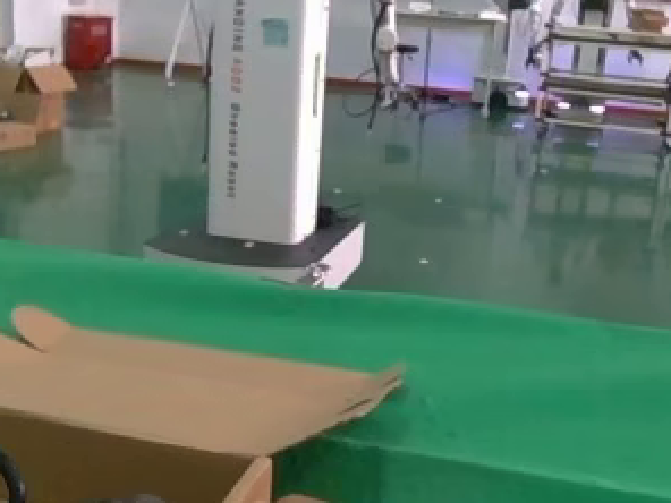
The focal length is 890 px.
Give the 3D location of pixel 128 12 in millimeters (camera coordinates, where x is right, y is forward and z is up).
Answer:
(-1558, 6897, 1813)

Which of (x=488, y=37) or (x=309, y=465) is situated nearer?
(x=309, y=465)

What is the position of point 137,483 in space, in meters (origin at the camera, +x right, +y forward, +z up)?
(-0.099, 0.459, -0.117)

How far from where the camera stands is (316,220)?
9.237 ft

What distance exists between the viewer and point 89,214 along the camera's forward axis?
379.1 centimetres

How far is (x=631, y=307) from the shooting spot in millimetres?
3014

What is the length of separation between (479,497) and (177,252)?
215.2 centimetres

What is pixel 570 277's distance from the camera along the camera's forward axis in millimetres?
3256

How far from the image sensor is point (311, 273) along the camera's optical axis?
8.138 ft

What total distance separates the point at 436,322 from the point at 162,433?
1.046ft

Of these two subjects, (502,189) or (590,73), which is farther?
(590,73)

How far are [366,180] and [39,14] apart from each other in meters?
3.157

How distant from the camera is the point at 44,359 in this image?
0.644 metres

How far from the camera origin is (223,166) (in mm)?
2592

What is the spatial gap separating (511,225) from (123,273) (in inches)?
124.69

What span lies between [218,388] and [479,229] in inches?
127.10

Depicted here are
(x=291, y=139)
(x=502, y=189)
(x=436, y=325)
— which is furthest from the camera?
(x=502, y=189)

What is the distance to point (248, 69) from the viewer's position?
2492 mm

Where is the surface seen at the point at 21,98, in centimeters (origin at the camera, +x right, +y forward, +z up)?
(-169.9, 500.5, 83.3)

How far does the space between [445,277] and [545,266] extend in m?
0.437

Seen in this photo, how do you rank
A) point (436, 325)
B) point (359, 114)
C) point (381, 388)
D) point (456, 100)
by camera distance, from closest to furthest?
point (381, 388) → point (436, 325) → point (359, 114) → point (456, 100)

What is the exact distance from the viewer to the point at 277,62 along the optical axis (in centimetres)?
247.1
